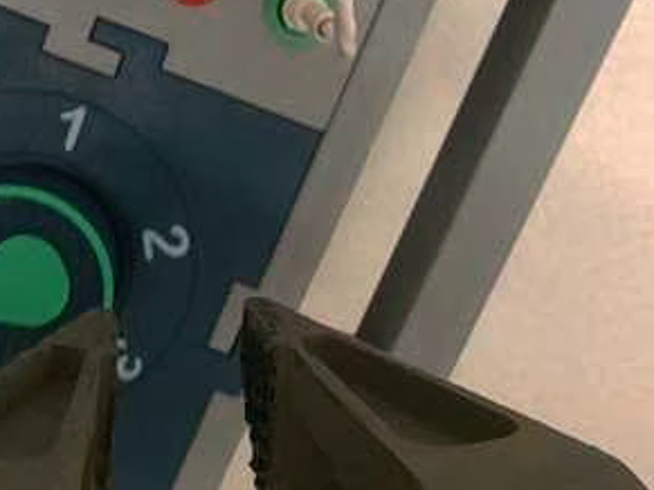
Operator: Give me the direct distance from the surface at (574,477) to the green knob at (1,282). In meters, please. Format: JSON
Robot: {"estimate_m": 0.127}
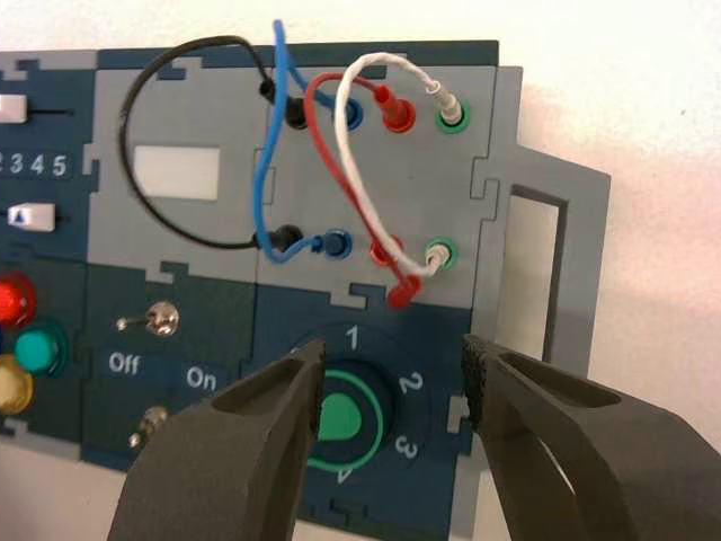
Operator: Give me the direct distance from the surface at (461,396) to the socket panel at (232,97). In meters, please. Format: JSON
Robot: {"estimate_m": 0.170}
